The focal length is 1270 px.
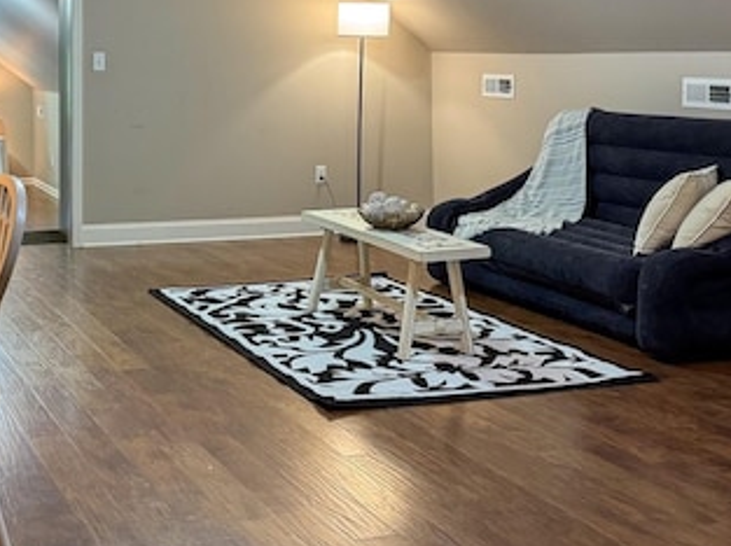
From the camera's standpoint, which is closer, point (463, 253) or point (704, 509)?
point (704, 509)

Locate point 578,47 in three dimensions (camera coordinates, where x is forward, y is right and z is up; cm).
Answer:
(702, 116, 124)

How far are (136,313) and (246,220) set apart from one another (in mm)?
2446

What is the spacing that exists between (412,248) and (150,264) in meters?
2.53

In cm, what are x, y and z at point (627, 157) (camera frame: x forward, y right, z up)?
(621, 125, 56)

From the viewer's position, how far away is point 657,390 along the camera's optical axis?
183 inches

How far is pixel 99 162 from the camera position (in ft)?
25.4

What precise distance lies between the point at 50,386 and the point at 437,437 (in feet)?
4.70

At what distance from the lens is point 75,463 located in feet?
12.1

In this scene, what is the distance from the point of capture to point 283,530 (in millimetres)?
3234

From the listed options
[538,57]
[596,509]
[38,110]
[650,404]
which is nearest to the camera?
[596,509]

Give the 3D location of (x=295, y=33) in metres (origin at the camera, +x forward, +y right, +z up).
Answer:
(8.12, -0.45, 1.55)

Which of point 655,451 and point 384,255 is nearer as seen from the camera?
point 655,451

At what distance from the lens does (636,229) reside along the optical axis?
5.90 metres

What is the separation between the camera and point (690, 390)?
4.67 metres

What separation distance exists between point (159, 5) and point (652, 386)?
4.33m

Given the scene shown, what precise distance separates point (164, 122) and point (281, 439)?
4285 millimetres

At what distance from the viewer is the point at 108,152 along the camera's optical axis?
305 inches

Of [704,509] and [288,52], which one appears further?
[288,52]

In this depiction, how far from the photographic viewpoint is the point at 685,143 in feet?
19.2

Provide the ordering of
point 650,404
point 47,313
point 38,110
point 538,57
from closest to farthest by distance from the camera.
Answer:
point 650,404 < point 47,313 < point 538,57 < point 38,110

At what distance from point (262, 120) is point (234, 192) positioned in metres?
0.50

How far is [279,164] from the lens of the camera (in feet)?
26.9
